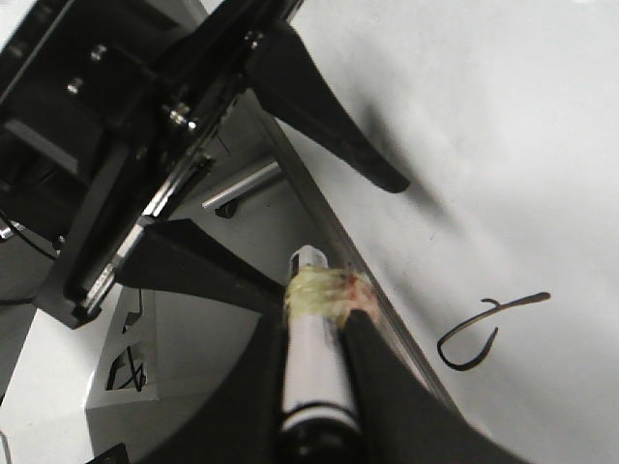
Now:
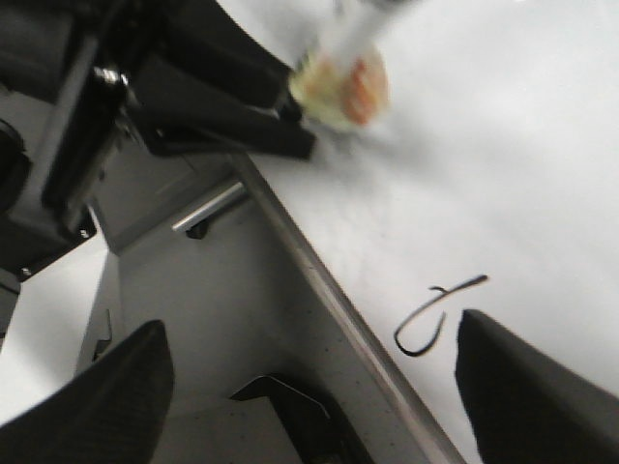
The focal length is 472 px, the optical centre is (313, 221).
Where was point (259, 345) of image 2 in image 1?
hidden
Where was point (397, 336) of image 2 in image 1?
[440, 346]
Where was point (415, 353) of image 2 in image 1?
[460, 366]
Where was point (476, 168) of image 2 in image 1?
[548, 174]
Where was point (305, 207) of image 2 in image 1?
[346, 200]
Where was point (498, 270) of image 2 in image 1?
[565, 288]
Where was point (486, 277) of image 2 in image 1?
[548, 295]
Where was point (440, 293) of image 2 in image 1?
[493, 306]
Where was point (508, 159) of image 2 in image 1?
[588, 166]
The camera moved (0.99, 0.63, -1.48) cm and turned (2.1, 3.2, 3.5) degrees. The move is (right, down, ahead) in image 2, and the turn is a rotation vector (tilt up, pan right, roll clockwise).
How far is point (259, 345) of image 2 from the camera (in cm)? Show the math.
In image 1: hidden, so can't triangulate
Depth by eye ≈ 131.2 cm
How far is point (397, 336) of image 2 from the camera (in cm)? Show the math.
In image 1: (440, 346)
Lens distortion: small
With the camera's turn undone = (440, 346) rotated by (-2.1, -3.2, -3.5) degrees = (421, 356)
Shift in x = 421 − 397 = 24 px
Pixels from centre = 421 − 313 = 108 px
Depth = (focal length × move right − pixels from centre × move ahead) / shift = (472 × 0.99 − 108 × (-1.48)) / 24 = (467.28 − (-159.84)) / 24 = 627.12 / 24 = 26.1 cm
